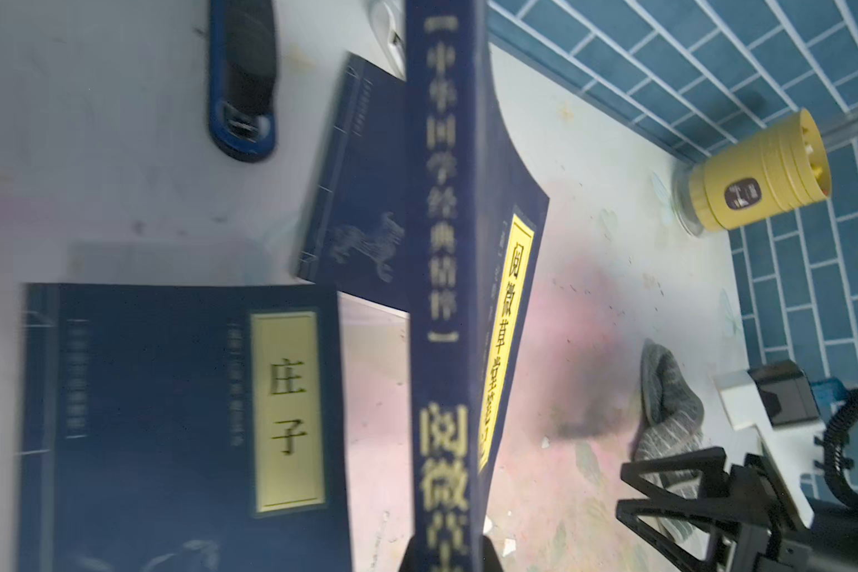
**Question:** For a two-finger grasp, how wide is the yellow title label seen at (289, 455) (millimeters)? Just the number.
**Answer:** 31

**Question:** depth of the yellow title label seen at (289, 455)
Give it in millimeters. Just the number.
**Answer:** 182

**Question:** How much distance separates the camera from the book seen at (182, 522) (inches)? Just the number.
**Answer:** 6.5

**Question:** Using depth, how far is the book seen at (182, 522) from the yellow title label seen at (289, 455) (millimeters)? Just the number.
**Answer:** 49

